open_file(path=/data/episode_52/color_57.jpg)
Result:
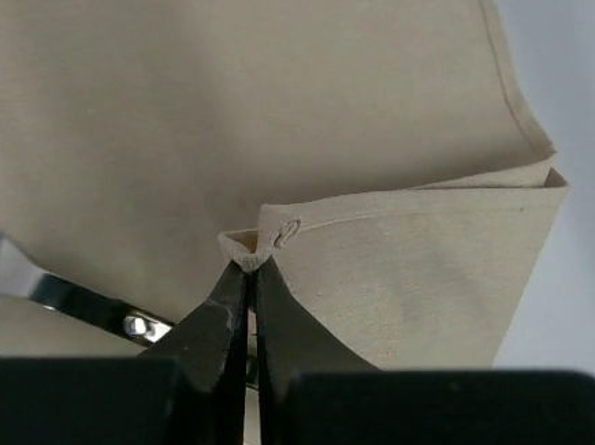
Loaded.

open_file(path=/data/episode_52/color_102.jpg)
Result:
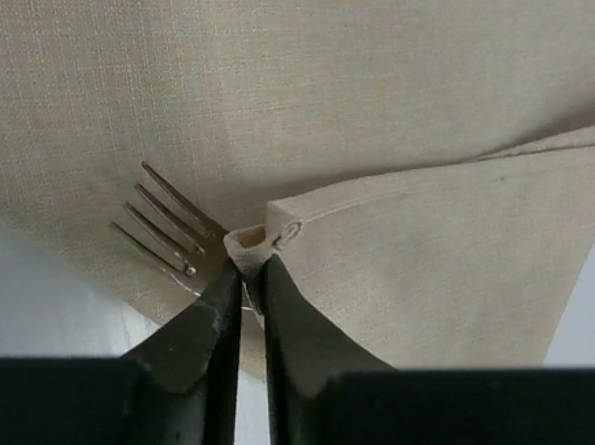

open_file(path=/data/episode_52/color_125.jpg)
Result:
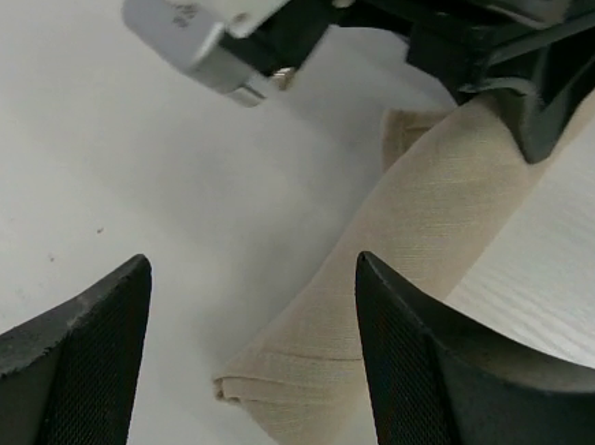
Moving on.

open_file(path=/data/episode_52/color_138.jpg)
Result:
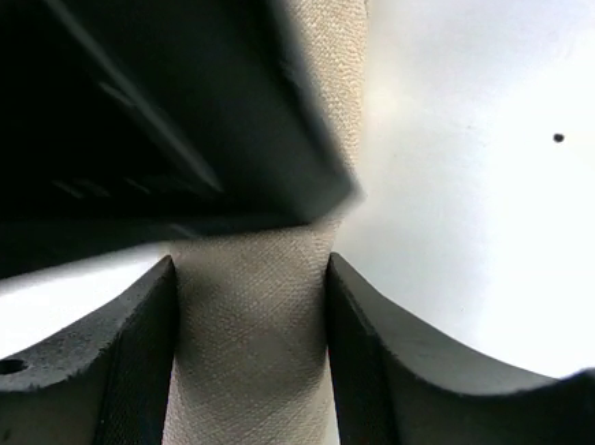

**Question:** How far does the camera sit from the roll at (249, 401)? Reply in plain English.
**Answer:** The roll at (249, 401) sits about 13.4 cm away.

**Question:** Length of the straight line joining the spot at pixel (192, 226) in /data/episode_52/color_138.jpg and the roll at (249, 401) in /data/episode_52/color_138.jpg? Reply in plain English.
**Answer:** My estimate is 6.3 cm.

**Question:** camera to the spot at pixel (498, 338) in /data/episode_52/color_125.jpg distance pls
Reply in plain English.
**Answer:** It's roughly 9.4 cm from the lens.

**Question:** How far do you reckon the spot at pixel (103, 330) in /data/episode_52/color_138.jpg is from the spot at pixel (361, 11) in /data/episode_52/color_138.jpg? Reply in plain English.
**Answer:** Just about 8.5 cm.

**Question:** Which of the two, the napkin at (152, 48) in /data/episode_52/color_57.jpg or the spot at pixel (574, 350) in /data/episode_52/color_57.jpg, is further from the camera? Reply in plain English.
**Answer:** Probably the spot at pixel (574, 350) in /data/episode_52/color_57.jpg.

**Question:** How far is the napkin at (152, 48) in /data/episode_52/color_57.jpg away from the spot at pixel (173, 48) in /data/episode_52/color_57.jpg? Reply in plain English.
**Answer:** It's about 0.9 cm.

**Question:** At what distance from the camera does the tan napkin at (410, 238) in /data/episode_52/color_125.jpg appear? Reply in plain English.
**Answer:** Roughly 20.8 cm from the viewpoint.

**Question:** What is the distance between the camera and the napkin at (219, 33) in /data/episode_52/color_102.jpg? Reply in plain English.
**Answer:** The napkin at (219, 33) in /data/episode_52/color_102.jpg sits about 18.0 cm away.

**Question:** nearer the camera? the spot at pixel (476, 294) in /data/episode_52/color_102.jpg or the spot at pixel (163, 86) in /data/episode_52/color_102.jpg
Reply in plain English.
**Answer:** The spot at pixel (163, 86) in /data/episode_52/color_102.jpg, it seems.

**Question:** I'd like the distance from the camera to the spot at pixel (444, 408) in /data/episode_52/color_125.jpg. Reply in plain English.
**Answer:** Depth: 8.2 cm.

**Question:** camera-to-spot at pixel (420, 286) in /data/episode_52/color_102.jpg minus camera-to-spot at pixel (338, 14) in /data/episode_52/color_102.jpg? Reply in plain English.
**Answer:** Around 3.3 cm deeper.

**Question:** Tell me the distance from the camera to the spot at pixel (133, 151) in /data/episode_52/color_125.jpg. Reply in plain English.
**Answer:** Maybe 27.6 cm.

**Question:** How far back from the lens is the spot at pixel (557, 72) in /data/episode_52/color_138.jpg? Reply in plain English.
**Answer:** It's roughly 13.1 cm from the lens.

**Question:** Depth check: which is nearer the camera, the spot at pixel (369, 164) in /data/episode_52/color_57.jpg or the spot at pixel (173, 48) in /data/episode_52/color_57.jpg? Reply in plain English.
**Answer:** the spot at pixel (173, 48) in /data/episode_52/color_57.jpg

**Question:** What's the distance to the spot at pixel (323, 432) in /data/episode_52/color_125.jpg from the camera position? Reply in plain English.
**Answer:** Its depth is about 20.5 cm.

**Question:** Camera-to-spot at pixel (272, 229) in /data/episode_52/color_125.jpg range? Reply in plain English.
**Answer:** Its depth is about 25.3 cm.

